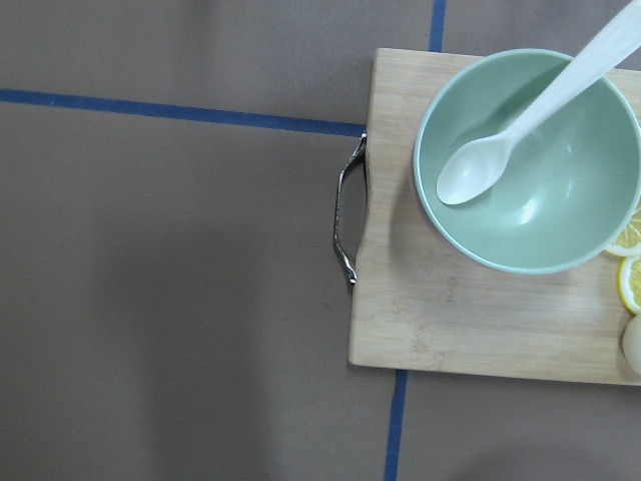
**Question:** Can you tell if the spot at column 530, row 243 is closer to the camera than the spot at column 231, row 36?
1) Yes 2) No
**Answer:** 1

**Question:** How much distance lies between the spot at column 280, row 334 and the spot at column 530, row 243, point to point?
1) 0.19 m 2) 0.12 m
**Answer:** 1

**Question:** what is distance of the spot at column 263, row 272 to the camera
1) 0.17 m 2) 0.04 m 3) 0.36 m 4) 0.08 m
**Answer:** 3

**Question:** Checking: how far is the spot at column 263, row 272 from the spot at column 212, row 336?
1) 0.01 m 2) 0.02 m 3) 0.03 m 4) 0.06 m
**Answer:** 4

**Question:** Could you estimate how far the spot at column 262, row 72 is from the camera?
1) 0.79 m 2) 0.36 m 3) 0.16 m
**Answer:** 2

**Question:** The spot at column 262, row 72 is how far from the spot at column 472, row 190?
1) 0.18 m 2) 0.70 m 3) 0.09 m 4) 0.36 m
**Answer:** 1

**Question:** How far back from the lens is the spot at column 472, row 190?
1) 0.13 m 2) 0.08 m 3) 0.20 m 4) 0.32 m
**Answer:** 4

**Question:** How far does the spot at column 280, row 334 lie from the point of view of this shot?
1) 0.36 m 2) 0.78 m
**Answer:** 1

